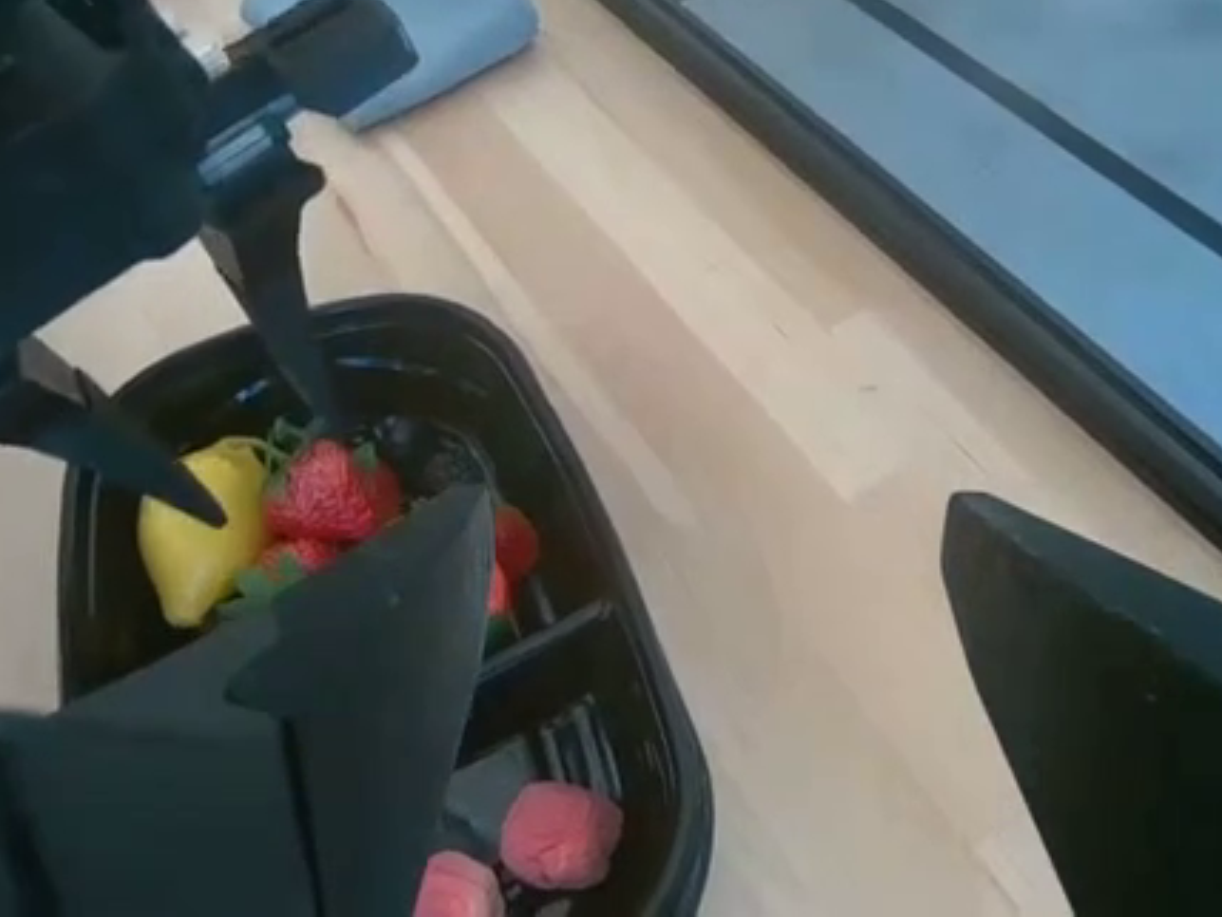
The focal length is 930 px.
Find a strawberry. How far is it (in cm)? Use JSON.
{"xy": [331, 494], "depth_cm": 29.4}
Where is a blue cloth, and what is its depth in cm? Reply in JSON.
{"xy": [465, 9], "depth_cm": 49.6}
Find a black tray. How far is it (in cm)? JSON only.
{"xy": [579, 719], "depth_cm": 28.7}
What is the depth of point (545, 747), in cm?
28.4
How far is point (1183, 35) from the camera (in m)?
2.051
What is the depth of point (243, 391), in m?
0.330
